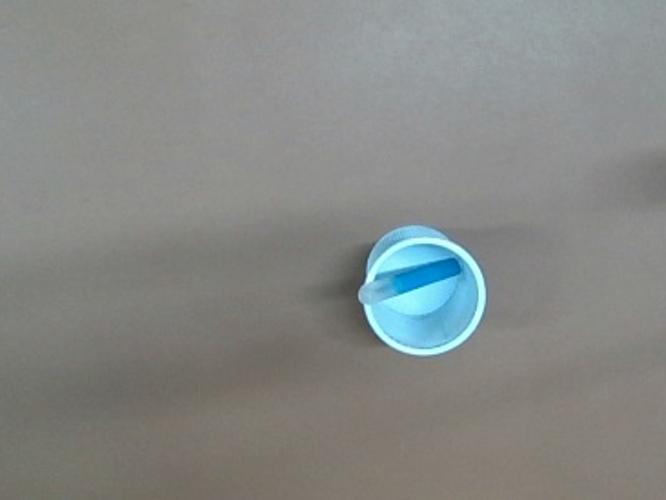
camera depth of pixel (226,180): 59.9 centimeters
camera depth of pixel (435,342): 52.6 centimeters
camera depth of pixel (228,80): 58.4 centimeters
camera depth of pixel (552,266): 59.7 centimeters
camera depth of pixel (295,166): 59.4 centimeters
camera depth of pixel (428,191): 59.2 centimeters
